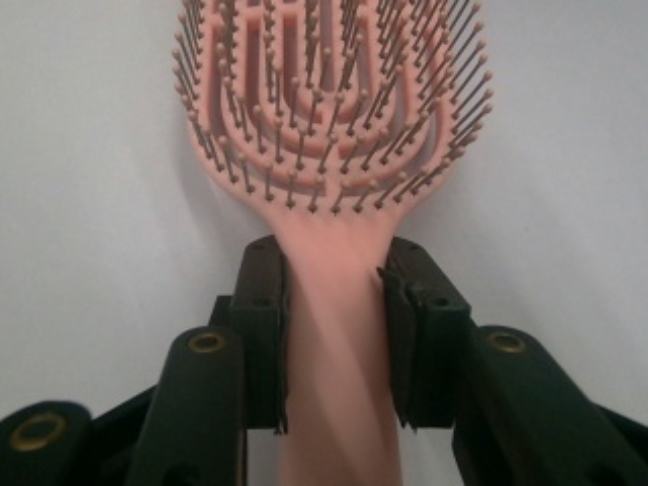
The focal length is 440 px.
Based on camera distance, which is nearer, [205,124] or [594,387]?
[205,124]

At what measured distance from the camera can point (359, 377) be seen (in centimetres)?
8.2

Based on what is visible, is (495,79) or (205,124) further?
(495,79)

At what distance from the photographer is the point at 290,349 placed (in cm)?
8.4

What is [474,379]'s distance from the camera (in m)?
0.07

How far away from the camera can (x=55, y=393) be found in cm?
10.1

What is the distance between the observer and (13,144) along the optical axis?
0.12m

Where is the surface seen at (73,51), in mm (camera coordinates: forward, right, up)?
(124, -74, 56)

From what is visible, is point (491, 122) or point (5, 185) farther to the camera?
point (491, 122)

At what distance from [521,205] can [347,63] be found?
72 millimetres

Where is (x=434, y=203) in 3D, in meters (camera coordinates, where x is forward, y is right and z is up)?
(0.127, 0.031, 0.011)

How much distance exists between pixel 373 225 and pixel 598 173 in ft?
0.29

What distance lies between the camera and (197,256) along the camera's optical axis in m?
0.11

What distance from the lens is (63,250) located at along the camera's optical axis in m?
0.11

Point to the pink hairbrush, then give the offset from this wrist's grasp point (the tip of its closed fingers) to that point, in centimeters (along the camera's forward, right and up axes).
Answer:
(327, 122), offset (-2.4, -0.1, 3.1)

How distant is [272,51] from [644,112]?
0.413 ft

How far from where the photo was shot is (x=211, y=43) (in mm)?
89

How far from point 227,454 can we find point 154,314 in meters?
0.07
